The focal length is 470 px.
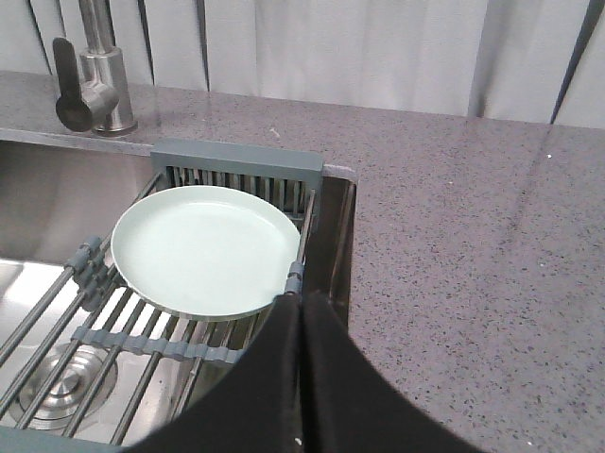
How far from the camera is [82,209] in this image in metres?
0.59

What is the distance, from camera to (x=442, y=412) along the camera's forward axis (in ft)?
0.91

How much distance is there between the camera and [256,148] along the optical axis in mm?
530

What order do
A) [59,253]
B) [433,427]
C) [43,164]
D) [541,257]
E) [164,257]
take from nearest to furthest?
1. [433,427]
2. [541,257]
3. [164,257]
4. [43,164]
5. [59,253]

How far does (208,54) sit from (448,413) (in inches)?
21.19

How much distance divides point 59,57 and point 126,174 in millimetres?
150

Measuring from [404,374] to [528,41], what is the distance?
46.8 centimetres

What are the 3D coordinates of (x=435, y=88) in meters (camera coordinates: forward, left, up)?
(0.623, -0.171, 0.176)

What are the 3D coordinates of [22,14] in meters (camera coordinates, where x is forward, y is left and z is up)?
(0.651, 0.408, 0.293)

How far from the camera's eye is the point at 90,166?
0.56 metres

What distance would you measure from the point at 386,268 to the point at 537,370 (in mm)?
127

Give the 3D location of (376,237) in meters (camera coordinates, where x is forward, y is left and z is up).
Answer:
(0.414, -0.061, -0.017)

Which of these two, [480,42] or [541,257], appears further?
[480,42]

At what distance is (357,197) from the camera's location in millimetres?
464

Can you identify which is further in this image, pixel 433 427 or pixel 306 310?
pixel 306 310

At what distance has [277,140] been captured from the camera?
0.56 meters

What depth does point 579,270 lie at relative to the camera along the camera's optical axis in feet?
1.27

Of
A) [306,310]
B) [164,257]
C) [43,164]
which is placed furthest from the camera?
[43,164]

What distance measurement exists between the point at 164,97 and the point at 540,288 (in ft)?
1.72

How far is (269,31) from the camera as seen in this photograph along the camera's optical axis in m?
0.61

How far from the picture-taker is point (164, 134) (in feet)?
1.82

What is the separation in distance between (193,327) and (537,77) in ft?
1.69

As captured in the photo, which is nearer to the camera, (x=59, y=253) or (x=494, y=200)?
(x=494, y=200)
